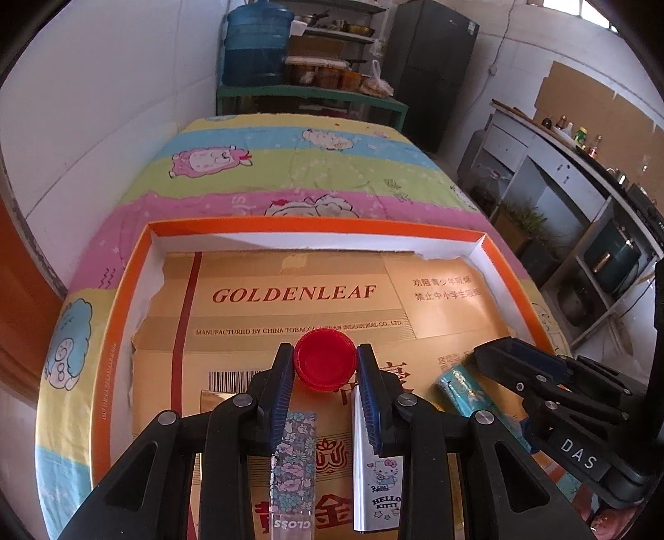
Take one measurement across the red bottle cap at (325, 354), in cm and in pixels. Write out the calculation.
Actual size ≈ 3.0 cm
Endpoints: (325, 328), (325, 391)
Size in pixels = 391 − 328 = 63 px
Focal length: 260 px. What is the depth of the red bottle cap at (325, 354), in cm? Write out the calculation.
Depth = focal length × actual size ÷ size in pixels = 260 × 3.0 ÷ 63 = 12.4 cm
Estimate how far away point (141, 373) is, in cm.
11.1
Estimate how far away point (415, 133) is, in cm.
185.3
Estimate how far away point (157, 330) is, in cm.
13.1
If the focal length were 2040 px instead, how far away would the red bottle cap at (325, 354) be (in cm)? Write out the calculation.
Depth = focal length × actual size ÷ size in pixels = 2040 × 3.0 ÷ 63 = 97.1 cm
